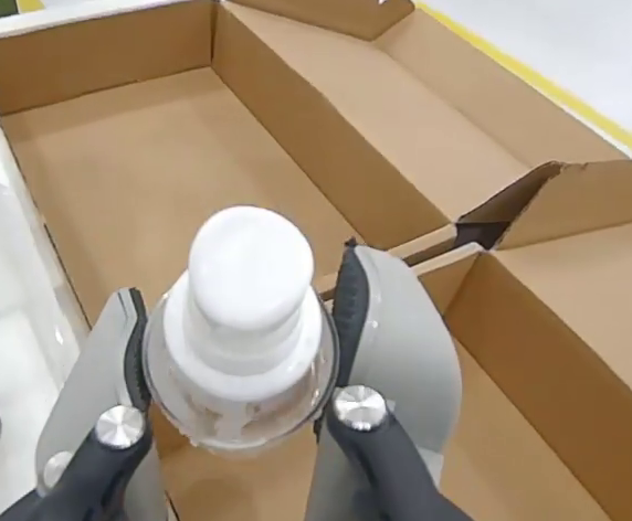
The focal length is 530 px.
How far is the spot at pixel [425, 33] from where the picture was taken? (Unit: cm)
57.9 cm
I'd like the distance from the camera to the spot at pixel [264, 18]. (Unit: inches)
18.9 in
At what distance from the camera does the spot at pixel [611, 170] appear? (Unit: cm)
33.5 cm
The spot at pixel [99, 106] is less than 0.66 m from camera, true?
yes
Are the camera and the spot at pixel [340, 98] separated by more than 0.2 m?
yes
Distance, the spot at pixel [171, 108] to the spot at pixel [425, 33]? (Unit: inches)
11.5 in
